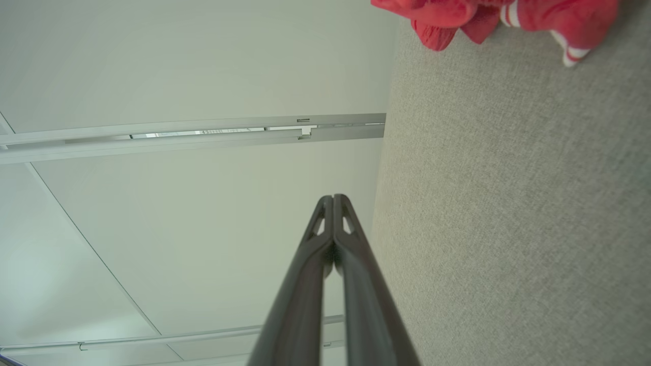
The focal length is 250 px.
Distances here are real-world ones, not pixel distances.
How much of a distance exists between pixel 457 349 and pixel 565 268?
13.8cm

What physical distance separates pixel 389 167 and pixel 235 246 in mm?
585

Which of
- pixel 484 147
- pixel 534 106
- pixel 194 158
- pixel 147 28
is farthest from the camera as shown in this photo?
pixel 194 158

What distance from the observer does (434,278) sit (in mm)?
243

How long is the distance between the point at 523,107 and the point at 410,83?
0.143m

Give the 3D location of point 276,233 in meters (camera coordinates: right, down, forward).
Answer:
(-0.143, 0.150, 0.749)

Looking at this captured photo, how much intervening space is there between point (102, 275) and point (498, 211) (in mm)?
1018

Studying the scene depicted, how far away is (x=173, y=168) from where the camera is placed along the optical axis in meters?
0.599

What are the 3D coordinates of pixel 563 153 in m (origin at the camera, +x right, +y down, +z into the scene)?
(0.116, -0.015, 0.119)

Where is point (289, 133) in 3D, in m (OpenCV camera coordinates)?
(-0.085, -0.117, 0.601)

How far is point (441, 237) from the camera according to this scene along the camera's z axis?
0.226 m

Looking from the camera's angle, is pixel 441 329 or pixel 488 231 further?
pixel 441 329

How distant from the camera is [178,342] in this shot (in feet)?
3.202

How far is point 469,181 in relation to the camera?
185 millimetres

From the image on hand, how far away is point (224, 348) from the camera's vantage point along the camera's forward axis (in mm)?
1044

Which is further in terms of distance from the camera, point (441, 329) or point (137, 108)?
point (137, 108)

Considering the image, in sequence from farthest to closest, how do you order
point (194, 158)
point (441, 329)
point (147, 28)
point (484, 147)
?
point (194, 158), point (147, 28), point (441, 329), point (484, 147)

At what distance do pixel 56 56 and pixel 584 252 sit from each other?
780 millimetres

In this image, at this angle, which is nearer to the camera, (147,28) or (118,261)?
(147,28)

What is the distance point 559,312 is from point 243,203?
0.652 m

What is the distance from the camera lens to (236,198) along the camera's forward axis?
0.668 metres

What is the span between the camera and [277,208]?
0.707 meters

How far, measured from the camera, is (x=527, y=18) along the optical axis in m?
0.119
